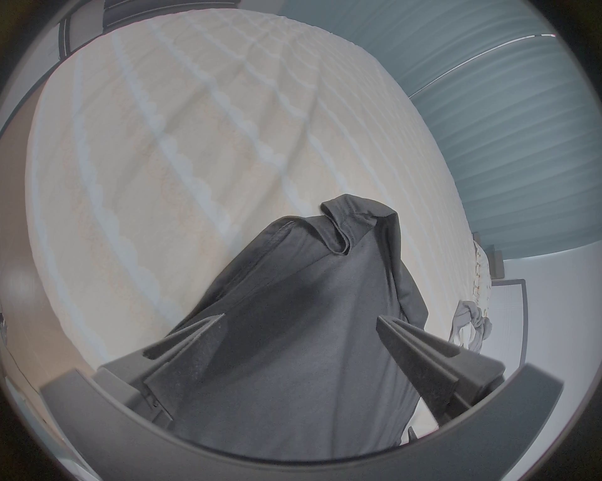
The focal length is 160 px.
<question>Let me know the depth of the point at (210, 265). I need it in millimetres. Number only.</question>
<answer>115</answer>
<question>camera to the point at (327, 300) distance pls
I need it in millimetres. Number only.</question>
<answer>153</answer>
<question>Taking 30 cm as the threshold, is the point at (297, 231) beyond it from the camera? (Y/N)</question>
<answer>N</answer>
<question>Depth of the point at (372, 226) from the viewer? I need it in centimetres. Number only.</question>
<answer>18.2</answer>
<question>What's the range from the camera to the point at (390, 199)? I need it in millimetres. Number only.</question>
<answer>247</answer>
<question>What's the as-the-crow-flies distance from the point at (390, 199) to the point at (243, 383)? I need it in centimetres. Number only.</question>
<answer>30.7</answer>
